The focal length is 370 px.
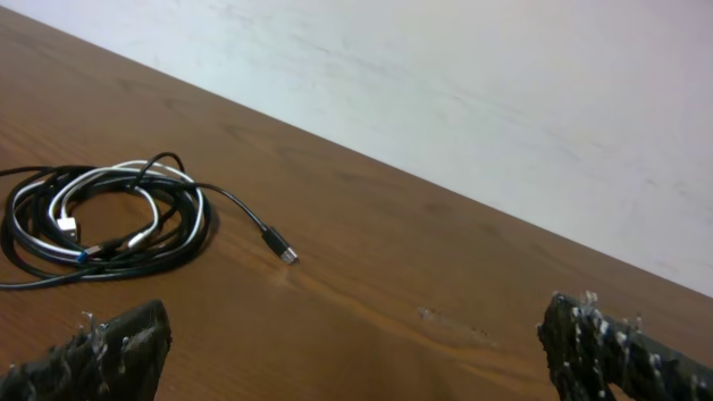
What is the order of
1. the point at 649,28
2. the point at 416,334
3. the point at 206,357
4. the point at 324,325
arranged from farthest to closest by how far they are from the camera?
the point at 649,28
the point at 416,334
the point at 324,325
the point at 206,357

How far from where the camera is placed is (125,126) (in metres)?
0.476

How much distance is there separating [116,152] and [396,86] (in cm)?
39.4

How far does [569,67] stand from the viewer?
19.78 inches

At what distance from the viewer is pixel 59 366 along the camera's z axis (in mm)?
63

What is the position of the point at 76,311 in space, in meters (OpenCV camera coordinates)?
(-0.195, 0.078, 0.251)

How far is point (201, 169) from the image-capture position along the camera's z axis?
44.6 centimetres

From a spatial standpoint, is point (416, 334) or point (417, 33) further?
point (417, 33)

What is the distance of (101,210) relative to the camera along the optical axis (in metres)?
0.337

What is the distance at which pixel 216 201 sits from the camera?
40.3 cm

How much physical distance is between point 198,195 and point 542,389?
359 mm

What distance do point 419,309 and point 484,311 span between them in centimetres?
7.6

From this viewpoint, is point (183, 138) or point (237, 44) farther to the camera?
point (237, 44)

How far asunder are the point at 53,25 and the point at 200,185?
608 mm

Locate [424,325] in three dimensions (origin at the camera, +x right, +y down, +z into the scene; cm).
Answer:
(6.2, 11.6, 34.2)

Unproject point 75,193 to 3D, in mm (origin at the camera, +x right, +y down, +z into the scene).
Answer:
(-256, -6, 328)

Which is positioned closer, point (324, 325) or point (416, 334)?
point (324, 325)

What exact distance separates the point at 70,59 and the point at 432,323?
27.38 inches

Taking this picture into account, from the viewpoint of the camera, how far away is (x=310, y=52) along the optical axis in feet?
1.926

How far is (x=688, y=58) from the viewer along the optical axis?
0.465m

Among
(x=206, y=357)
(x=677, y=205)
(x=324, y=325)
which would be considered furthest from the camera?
(x=677, y=205)

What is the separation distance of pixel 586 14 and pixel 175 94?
61.6 cm

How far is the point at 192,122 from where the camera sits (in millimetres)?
543
